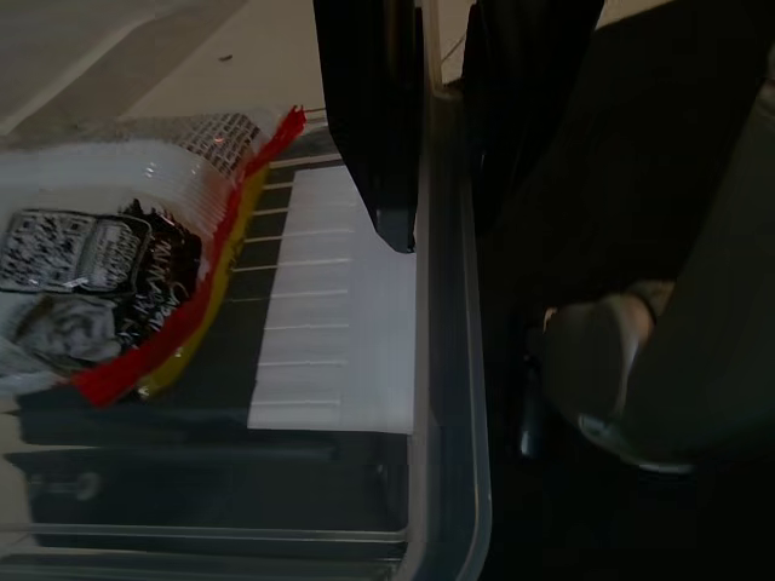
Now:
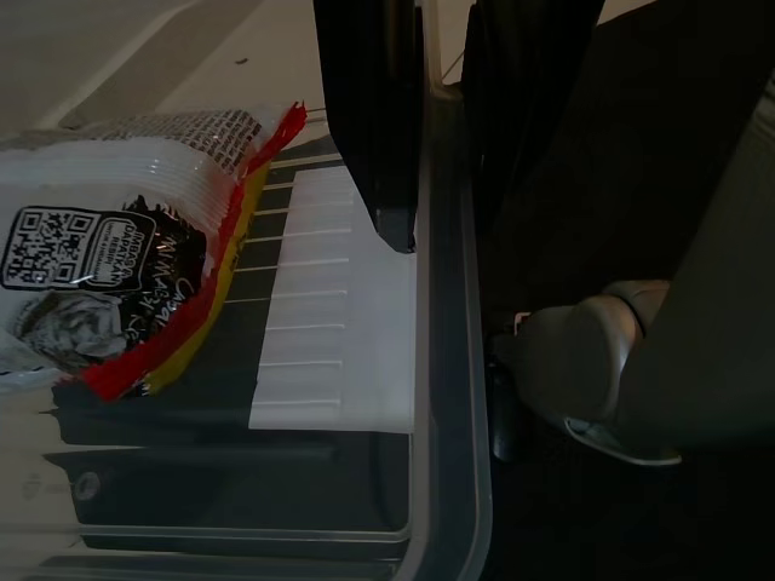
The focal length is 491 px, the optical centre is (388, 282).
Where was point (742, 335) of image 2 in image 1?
out of view
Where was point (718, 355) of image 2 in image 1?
out of view
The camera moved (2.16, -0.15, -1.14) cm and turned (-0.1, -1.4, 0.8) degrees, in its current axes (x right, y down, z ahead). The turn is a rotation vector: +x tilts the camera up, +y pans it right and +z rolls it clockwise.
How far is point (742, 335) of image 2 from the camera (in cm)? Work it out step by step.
In image 1: out of view, so can't triangulate
Depth ≈ 15.4 cm
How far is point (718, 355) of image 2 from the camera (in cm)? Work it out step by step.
In image 1: out of view, so can't triangulate
Depth ≈ 16.7 cm
